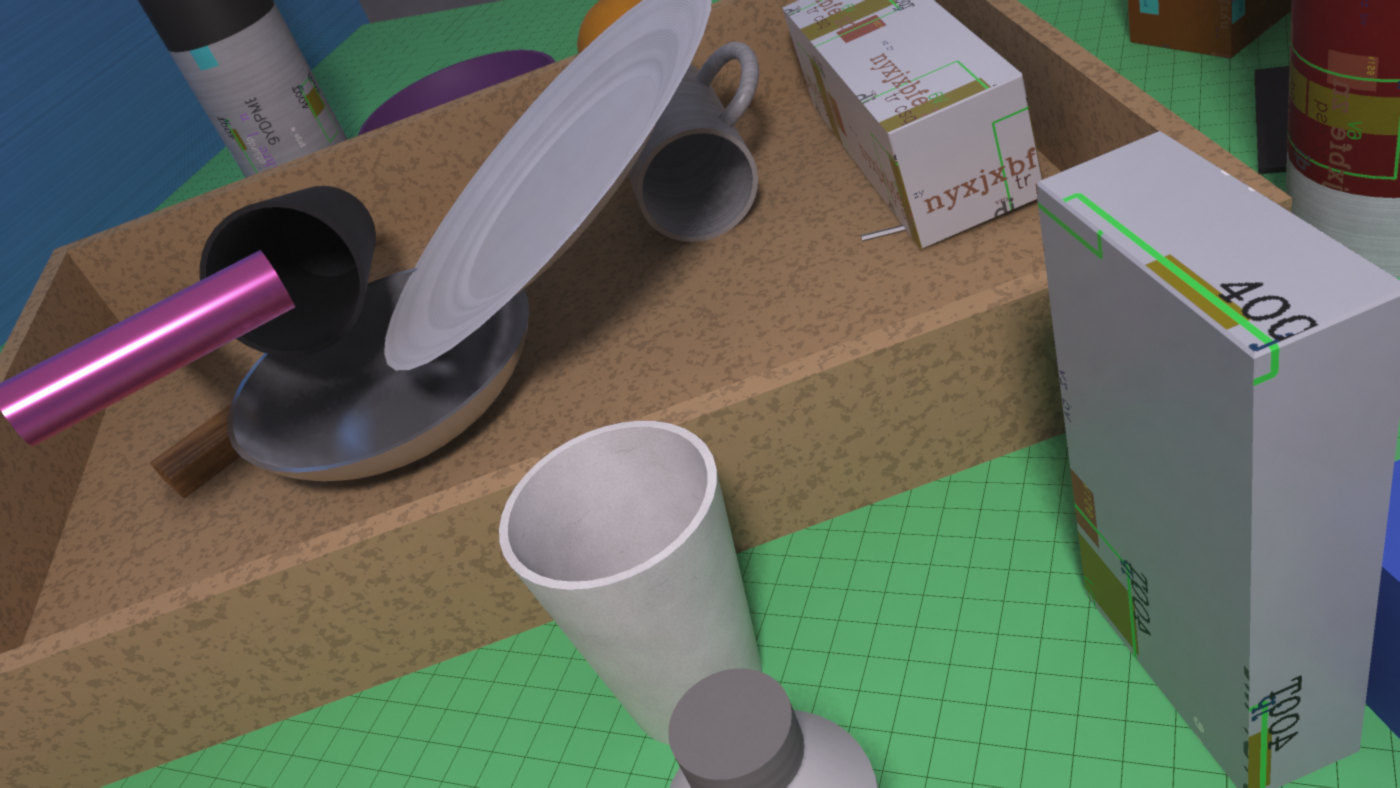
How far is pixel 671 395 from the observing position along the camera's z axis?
566 millimetres

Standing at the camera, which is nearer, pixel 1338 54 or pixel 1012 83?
pixel 1338 54

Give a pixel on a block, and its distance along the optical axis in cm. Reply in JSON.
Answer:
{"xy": [197, 456], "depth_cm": 61.9}

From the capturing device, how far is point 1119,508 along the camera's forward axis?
345mm

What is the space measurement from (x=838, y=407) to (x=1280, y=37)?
0.412 meters

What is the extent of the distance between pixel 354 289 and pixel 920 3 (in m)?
0.354

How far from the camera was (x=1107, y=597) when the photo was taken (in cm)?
39.0

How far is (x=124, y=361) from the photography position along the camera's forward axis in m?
0.441

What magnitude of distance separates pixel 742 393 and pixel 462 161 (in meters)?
0.402

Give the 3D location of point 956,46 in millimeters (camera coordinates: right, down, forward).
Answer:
(132, -179, 592)

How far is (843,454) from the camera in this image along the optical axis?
45.8cm

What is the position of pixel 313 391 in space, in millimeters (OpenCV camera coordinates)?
(-215, -1, 639)

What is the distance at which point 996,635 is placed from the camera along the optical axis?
41.1 centimetres

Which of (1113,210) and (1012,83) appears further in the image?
(1012,83)

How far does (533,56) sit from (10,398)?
1.783ft

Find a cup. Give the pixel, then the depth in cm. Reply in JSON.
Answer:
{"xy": [302, 264], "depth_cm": 68.4}

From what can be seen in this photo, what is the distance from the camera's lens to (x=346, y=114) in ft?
3.308

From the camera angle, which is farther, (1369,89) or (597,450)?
(1369,89)

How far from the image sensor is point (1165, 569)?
0.330 m
